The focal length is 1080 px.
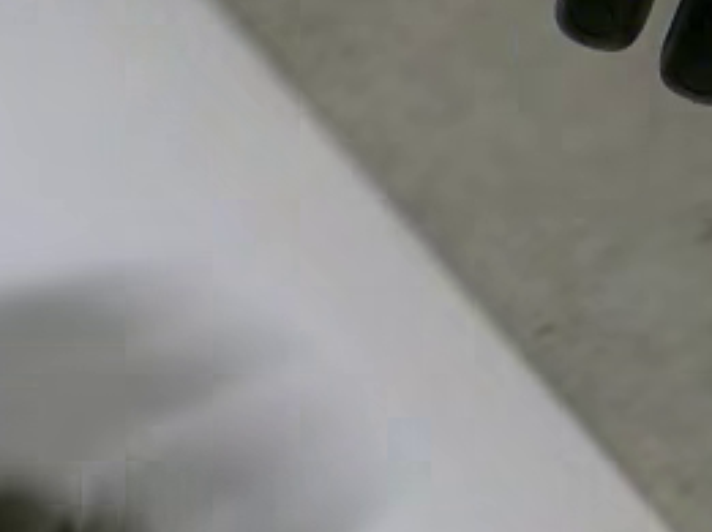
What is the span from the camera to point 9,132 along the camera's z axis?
0.295 meters

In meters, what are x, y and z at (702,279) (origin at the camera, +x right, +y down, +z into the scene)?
(0.155, 0.006, 0.493)

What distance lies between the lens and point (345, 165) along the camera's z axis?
524mm

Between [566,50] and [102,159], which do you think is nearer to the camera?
[102,159]

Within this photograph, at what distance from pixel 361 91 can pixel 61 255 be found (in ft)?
0.927

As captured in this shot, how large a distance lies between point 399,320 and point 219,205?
0.097 m

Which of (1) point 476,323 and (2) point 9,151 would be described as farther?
(1) point 476,323

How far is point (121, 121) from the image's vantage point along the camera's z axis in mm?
355

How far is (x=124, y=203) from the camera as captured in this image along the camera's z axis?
31.9 cm

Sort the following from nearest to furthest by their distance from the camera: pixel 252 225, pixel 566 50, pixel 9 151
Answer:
pixel 9 151, pixel 252 225, pixel 566 50

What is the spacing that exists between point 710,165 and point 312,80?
0.629 ft

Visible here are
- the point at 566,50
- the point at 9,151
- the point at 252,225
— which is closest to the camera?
the point at 9,151

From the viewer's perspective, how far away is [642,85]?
1.613ft

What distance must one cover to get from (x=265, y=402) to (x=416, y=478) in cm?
6.6

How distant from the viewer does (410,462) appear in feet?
1.132

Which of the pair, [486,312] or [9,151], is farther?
[486,312]

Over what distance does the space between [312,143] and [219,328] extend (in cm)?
21.1

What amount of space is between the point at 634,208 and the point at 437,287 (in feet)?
0.314

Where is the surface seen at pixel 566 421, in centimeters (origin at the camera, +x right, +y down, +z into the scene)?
(9.7, 7.3, 50.5)

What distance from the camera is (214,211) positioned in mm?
366

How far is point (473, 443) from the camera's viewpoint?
0.398m

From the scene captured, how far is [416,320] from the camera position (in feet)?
1.463

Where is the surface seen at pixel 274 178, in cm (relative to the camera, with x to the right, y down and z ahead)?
(-3.3, -3.5, 43.2)
